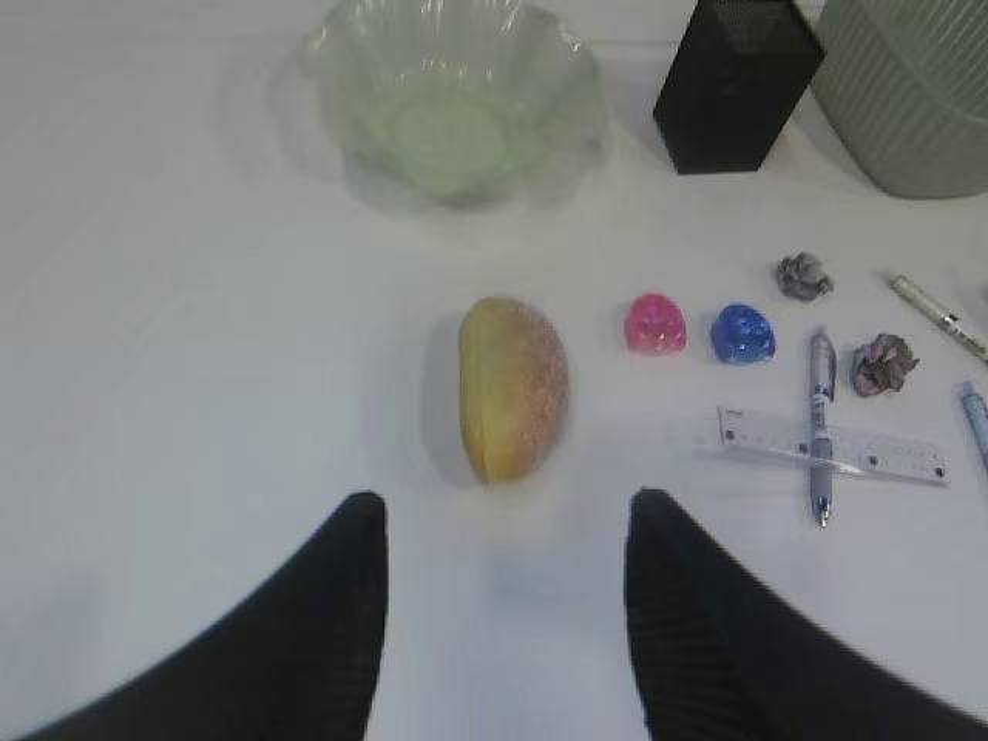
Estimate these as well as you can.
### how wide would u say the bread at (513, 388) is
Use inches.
2 in.

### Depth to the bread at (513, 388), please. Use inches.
16 in.

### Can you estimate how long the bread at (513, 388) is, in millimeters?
107 mm.

